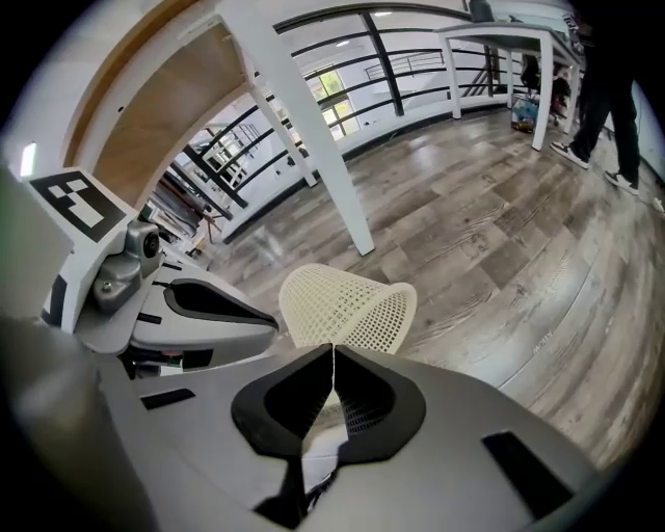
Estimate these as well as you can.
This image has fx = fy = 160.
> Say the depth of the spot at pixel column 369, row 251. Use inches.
Approximately 20.7 inches
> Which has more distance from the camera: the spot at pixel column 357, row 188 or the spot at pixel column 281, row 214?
The spot at pixel column 281, row 214
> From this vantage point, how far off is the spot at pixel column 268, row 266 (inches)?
Approximately 28.6 inches
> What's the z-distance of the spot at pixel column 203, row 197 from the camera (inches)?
Approximately 33.5 inches
